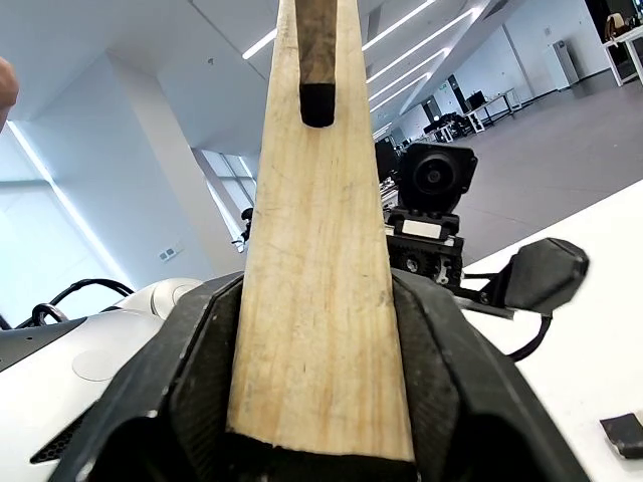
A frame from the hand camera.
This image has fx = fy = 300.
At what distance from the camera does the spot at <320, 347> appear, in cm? Approx. 7.4 centimetres.
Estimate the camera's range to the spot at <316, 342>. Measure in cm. Approx. 7.4 centimetres.
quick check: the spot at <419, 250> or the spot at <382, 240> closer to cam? The spot at <382, 240>.
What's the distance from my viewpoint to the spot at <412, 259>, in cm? Approx. 20.0 centimetres.
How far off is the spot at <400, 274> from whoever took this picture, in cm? Approx. 8.5 centimetres.
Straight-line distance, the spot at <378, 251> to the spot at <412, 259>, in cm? Approx. 12.1 centimetres.
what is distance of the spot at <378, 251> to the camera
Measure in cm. Approx. 8.6 centimetres.
